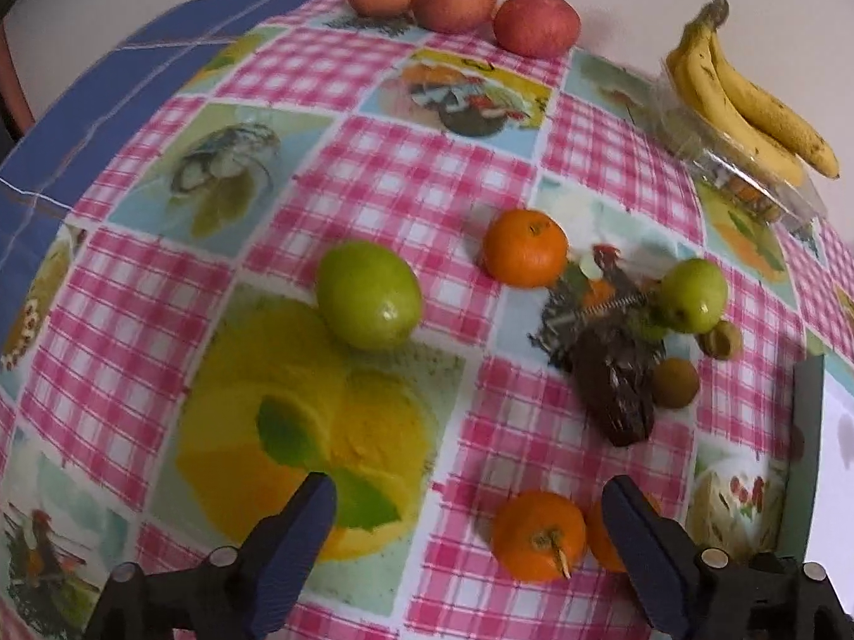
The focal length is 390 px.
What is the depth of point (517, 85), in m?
0.233
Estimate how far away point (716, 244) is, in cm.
22.0
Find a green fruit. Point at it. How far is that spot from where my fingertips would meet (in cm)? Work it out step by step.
Where the fingertips would meet: at (465, 470), depth ≈ 13.1 cm
Green fruit: at (369, 295), depth ≈ 13.2 cm
Forward = object depth − fingertip depth = 13.2 − 13.1 = 0.1 cm
Right of the fingertips ≈ -3.4 cm
Down from the fingertips ≈ -6.1 cm
Straight-line distance = √(forward² + right² + down²) = √(0.1² + (-3.4)² + (-6.1)²) = 7.0 cm
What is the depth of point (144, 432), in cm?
12.5
